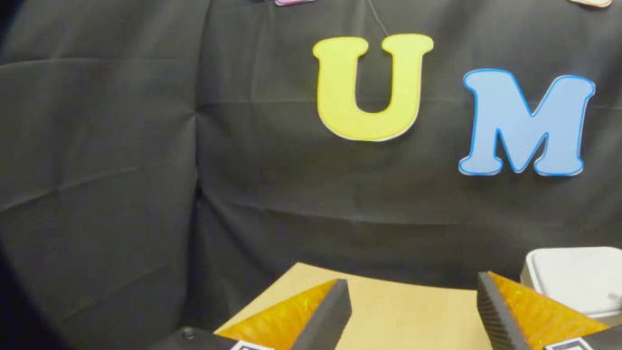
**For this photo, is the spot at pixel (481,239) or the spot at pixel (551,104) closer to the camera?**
The spot at pixel (551,104).

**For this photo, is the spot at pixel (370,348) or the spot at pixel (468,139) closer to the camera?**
The spot at pixel (370,348).

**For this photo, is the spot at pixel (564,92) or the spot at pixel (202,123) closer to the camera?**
The spot at pixel (564,92).

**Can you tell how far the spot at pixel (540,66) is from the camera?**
Approximately 499 millimeters.

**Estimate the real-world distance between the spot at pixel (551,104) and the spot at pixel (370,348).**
Approximately 816 millimeters.

